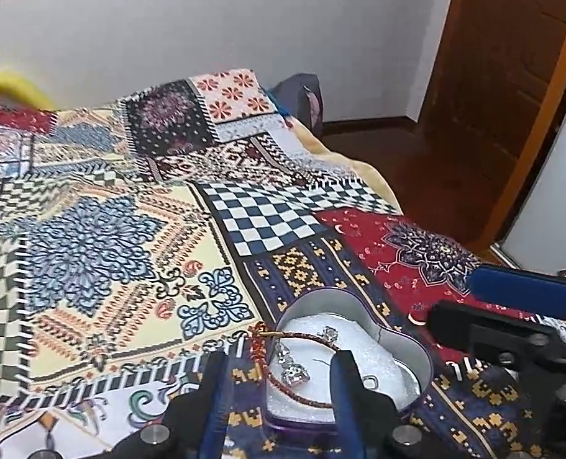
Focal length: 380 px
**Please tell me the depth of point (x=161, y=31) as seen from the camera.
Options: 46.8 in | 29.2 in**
46.8 in

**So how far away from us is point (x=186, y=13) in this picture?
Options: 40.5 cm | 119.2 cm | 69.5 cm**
119.2 cm

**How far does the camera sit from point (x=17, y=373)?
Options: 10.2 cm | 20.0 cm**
20.0 cm

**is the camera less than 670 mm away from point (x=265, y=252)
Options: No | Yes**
Yes

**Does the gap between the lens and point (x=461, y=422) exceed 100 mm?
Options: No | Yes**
Yes

